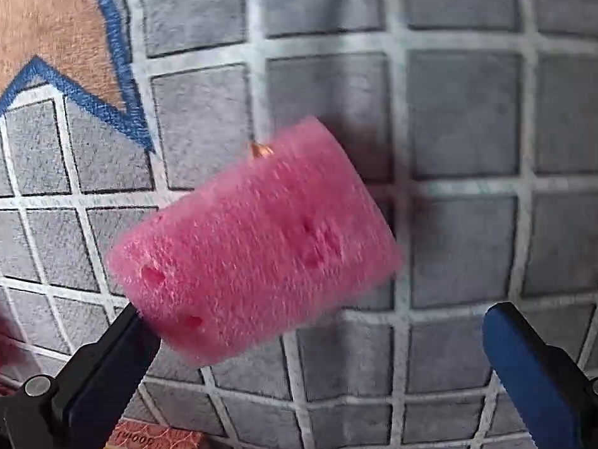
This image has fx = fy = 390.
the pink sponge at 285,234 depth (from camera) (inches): 3.8
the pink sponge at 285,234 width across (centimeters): 4.5
